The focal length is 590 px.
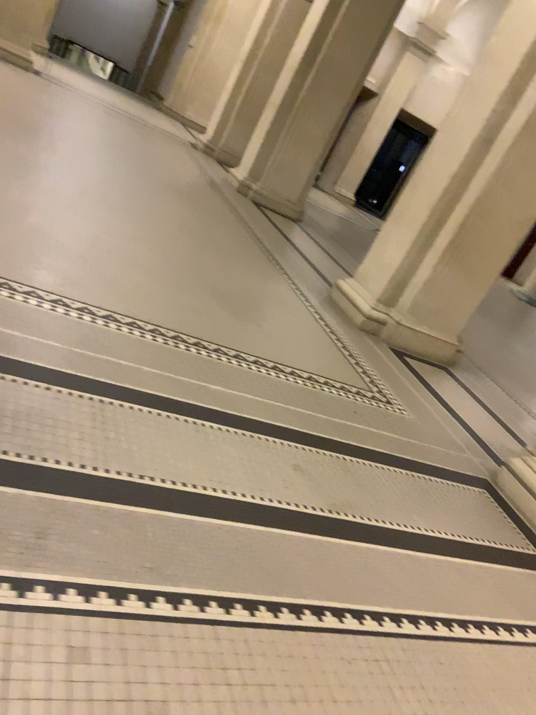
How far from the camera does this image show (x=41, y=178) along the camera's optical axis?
4.57m

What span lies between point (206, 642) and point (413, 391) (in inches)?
120

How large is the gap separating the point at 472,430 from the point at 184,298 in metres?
2.20

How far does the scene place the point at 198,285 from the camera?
13.6 feet

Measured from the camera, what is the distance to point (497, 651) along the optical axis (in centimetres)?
210

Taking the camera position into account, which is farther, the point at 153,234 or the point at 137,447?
the point at 153,234

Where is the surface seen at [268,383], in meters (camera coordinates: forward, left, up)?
(3.25, 0.00, -0.18)

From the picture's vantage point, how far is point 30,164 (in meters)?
4.74

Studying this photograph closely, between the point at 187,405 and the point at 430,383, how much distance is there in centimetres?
264

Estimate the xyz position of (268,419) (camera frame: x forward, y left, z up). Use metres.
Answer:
(2.88, 0.00, -0.34)

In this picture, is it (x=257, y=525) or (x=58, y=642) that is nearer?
(x=58, y=642)

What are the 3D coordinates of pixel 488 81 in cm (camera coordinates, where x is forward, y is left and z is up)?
(458, -170, 207)

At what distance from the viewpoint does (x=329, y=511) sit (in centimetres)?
244

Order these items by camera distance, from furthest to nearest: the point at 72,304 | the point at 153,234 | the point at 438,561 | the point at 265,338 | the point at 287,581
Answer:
the point at 153,234 > the point at 265,338 > the point at 72,304 > the point at 438,561 > the point at 287,581

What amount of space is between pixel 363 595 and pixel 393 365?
276cm

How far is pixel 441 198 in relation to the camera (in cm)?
486

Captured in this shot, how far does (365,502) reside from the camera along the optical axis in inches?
104

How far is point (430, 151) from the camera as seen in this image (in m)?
4.88

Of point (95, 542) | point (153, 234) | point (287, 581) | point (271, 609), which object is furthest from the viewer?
point (153, 234)

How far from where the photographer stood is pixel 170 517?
195 cm

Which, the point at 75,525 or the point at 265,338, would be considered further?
the point at 265,338

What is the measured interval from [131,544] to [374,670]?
811 millimetres

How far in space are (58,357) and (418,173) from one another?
364cm
